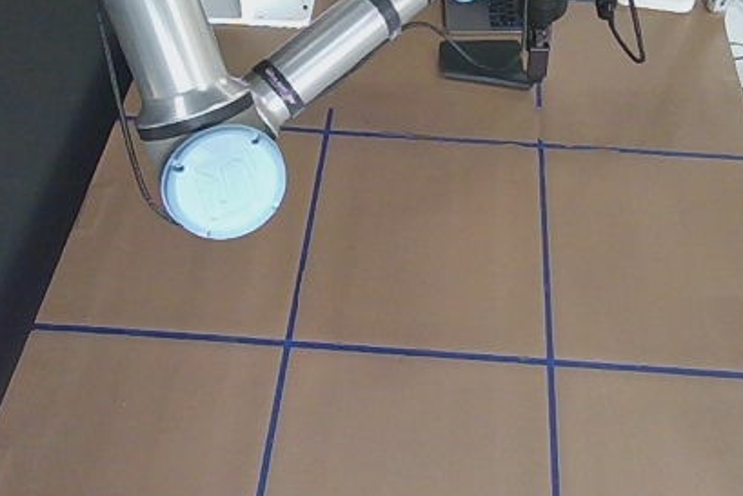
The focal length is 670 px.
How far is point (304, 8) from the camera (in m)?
1.424
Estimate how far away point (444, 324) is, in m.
1.041
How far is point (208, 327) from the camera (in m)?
1.034
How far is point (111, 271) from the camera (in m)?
1.093
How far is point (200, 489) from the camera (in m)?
0.909
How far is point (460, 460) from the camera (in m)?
0.928
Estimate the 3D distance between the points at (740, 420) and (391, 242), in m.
0.579
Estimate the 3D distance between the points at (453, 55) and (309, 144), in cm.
34.6
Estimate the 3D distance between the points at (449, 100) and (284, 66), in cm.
54.1
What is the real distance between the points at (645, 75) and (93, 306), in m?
1.085
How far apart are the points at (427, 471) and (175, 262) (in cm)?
51.8
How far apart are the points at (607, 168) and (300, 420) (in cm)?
67.0
